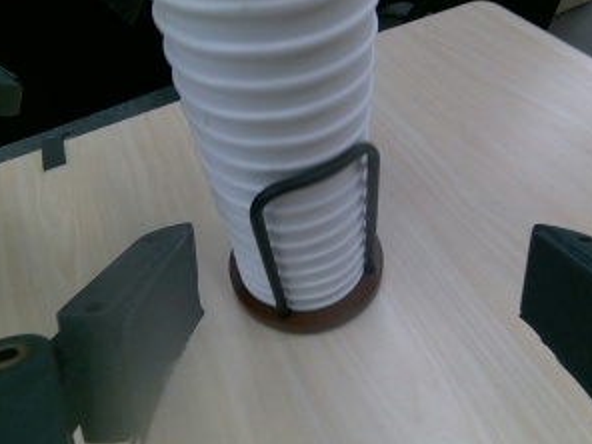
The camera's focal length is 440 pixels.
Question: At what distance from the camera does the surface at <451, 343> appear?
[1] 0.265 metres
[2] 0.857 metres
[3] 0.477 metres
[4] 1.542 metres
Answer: [1] 0.265 metres

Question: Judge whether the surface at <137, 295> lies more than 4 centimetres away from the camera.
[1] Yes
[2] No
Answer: [1] Yes

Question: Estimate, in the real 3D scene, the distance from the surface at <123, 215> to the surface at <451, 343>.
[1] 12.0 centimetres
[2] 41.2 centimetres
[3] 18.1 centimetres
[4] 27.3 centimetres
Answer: [4] 27.3 centimetres

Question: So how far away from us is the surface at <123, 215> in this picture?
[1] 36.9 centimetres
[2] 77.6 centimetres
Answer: [1] 36.9 centimetres

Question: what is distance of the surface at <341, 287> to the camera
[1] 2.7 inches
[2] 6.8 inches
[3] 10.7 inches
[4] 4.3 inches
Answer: [3] 10.7 inches

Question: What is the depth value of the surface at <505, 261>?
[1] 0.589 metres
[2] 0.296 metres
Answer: [2] 0.296 metres

